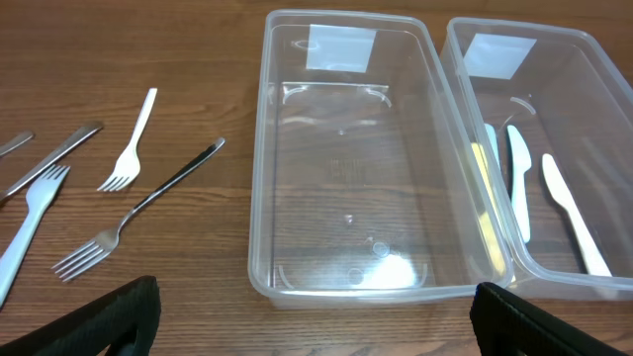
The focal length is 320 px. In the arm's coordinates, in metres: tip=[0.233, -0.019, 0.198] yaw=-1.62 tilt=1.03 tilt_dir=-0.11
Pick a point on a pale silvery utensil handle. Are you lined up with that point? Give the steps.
Pale silvery utensil handle: pixel (16, 250)
Where the gripper would land if it went straight down: (291, 350)
Error right in the picture ≈ -0.254 m
Error up in the picture ≈ 0.076 m
Picture right, in the arm's axes = (cos(yaw), sin(yaw)) = (cos(-1.62), sin(-1.62)) = (-0.049, -0.999)
Picture up, in the arm's axes = (-sin(yaw), cos(yaw)) = (0.999, -0.049)
Move = error right · picture right + error up · picture up = -0.254 · (-0.049, -0.999) + 0.076 · (0.999, -0.049) = (0.088, 0.250) m
Goal = tip + move = (0.233, -0.019) + (0.088, 0.250) = (0.321, 0.231) m
Length of the move = √(0.088² + 0.250²) = 0.265 m
Lined up (within 0.02 m)? 0.265 ≥ 0.02, so no
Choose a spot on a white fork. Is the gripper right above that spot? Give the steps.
White fork: pixel (126, 172)
Where the gripper would land if it went straight down: (291, 350)
Error right in the picture ≈ -0.186 m
Error up in the picture ≈ 0.167 m
Picture right, in the arm's axes = (cos(yaw), sin(yaw)) = (cos(-1.62), sin(-1.62)) = (-0.049, -0.999)
Picture up, in the arm's axes = (-sin(yaw), cos(yaw)) = (0.999, -0.049)
Move = error right · picture right + error up · picture up = -0.186 · (-0.049, -0.999) + 0.167 · (0.999, -0.049) = (0.176, 0.178) m
Goal = tip + move = (0.233, -0.019) + (0.176, 0.178) = (0.409, 0.159) m
Length of the move = √(0.176² + 0.178²) = 0.250 m
Lined up (within 0.02 m)? 0.250 ≥ 0.02, so no
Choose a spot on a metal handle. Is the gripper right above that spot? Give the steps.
Metal handle: pixel (89, 130)
Where the gripper would land if it went straight down: (291, 350)
Error right in the picture ≈ -0.246 m
Error up in the picture ≈ 0.222 m
Picture right, in the arm's axes = (cos(yaw), sin(yaw)) = (cos(-1.62), sin(-1.62)) = (-0.049, -0.999)
Picture up, in the arm's axes = (-sin(yaw), cos(yaw)) = (0.999, -0.049)
Move = error right · picture right + error up · picture up = -0.246 · (-0.049, -0.999) + 0.222 · (0.999, -0.049) = (0.234, 0.235) m
Goal = tip + move = (0.233, -0.019) + (0.234, 0.235) = (0.467, 0.216) m
Length of the move = √(0.234² + 0.235²) = 0.332 m
Lined up (within 0.02 m)? 0.332 ≥ 0.02, so no
